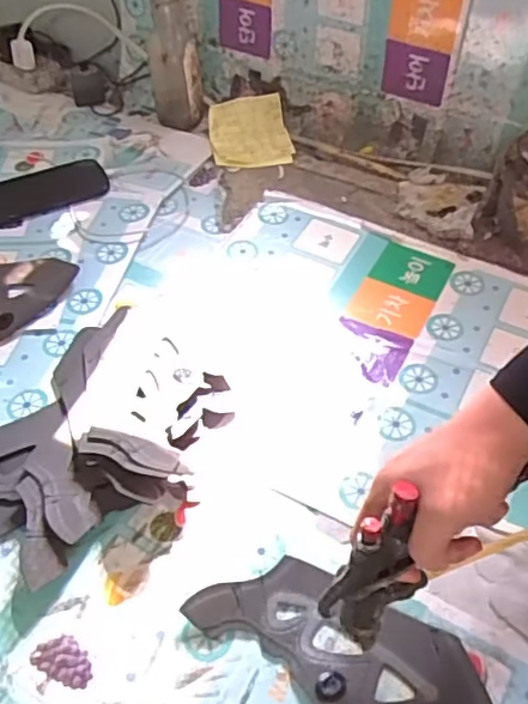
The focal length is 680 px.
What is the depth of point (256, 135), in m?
0.971
